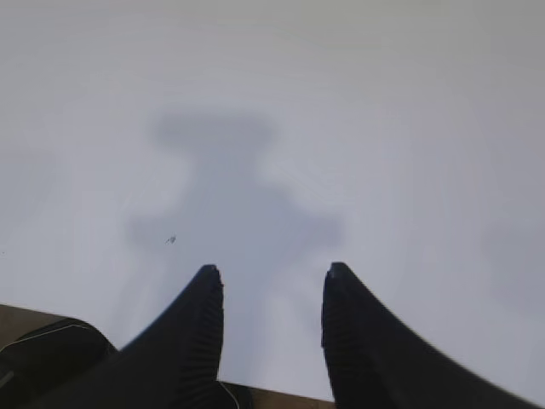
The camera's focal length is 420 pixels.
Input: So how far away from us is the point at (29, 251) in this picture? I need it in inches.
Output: The depth of the point at (29, 251) is 13.2 inches.
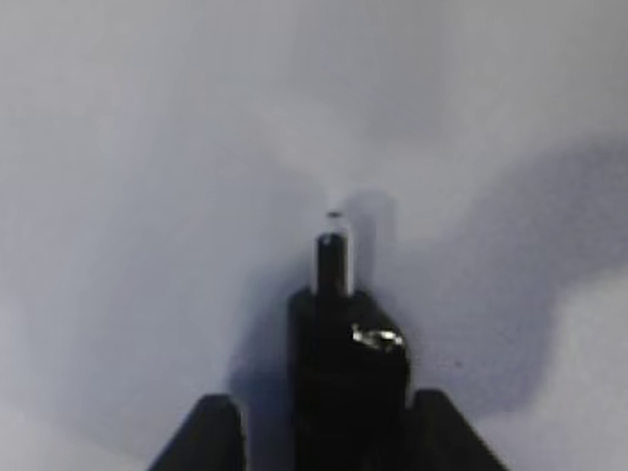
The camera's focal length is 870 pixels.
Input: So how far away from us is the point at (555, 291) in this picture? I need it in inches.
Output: The depth of the point at (555, 291) is 4.6 inches.
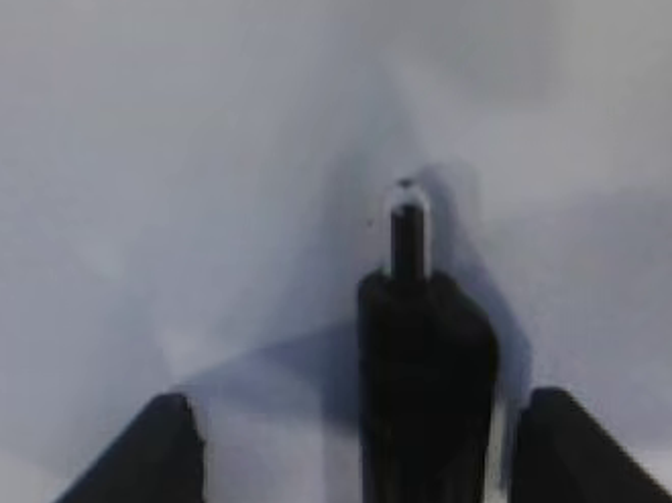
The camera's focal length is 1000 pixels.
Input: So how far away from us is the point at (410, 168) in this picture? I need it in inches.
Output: The depth of the point at (410, 168) is 4.4 inches.
